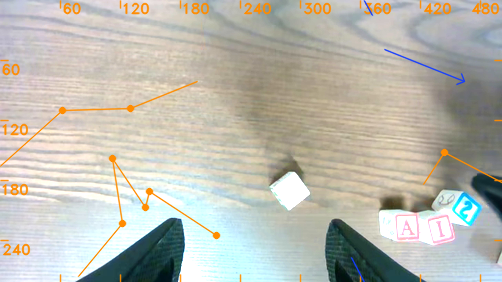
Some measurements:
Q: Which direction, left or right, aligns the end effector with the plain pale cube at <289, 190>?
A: Right.
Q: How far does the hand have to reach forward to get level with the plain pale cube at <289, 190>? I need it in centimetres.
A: 15.6 cm.
